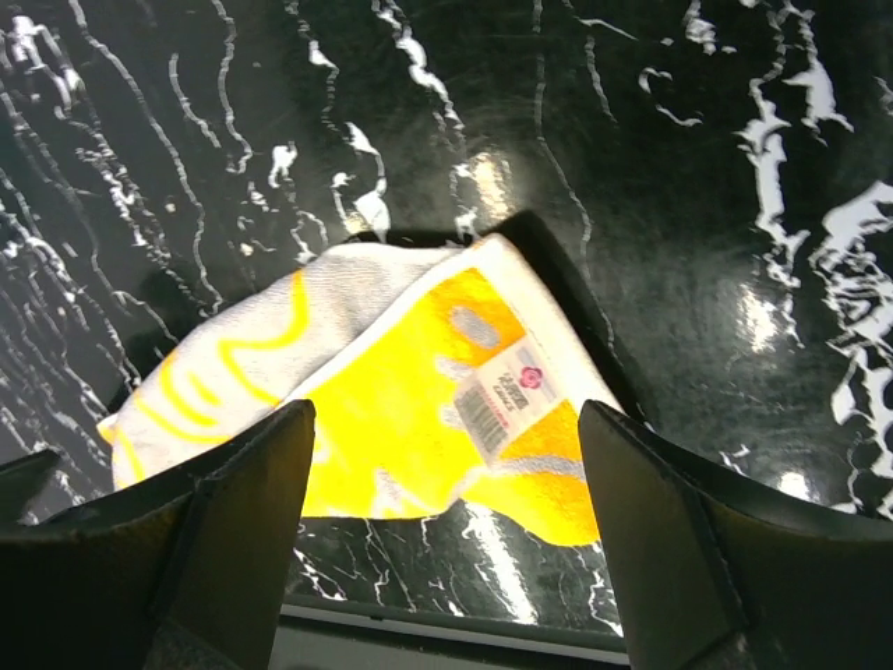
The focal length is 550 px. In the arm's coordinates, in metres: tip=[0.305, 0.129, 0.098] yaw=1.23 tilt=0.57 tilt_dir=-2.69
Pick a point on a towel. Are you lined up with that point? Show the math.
Towel: pixel (444, 370)
Where the gripper would land: (525, 313)
Offset right in the picture ≈ -0.030 m
Offset up in the picture ≈ -0.027 m
Picture right, in the arm's axes = (cos(yaw), sin(yaw)) = (cos(1.23), sin(1.23)) = (0.334, 0.942)
Picture up, in the arm's axes = (-sin(yaw), cos(yaw)) = (-0.942, 0.334)
Move = offset right * picture right + offset up * picture up = -0.030 * (0.334, 0.942) + (-0.027) * (-0.942, 0.334) = (0.015, -0.037) m
Target = tip + move = (0.305, 0.129) + (0.015, -0.037) = (0.320, 0.092) m
Length of the move = sqrt(0.015^2 + (-0.037)^2) = 0.040 m
Lined up (within 0.02 m)? 0.040 >= 0.02, so no
